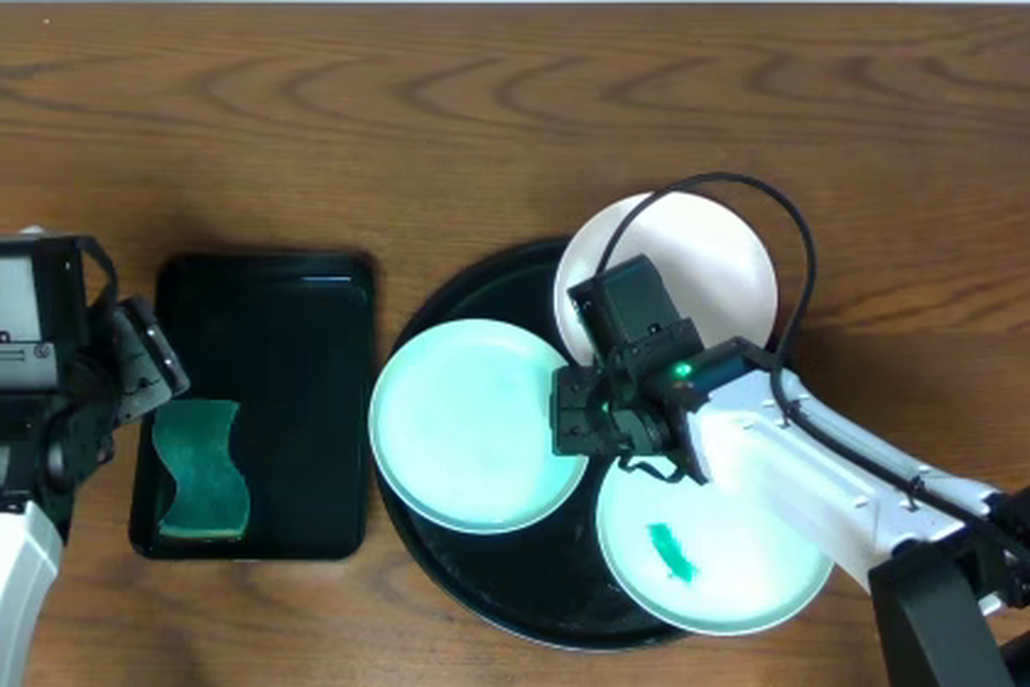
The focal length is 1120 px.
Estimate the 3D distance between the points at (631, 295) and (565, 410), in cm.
14.1
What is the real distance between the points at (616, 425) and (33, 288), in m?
0.41
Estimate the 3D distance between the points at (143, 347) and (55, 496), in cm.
17.8
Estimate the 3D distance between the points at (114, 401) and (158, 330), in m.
0.06
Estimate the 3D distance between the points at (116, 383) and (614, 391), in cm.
33.7
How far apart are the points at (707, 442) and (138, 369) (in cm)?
33.8
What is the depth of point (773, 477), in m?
0.58
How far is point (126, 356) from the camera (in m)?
0.68
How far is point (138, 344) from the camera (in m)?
0.68
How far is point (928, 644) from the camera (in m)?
0.45
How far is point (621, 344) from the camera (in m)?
0.73
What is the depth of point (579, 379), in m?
0.83
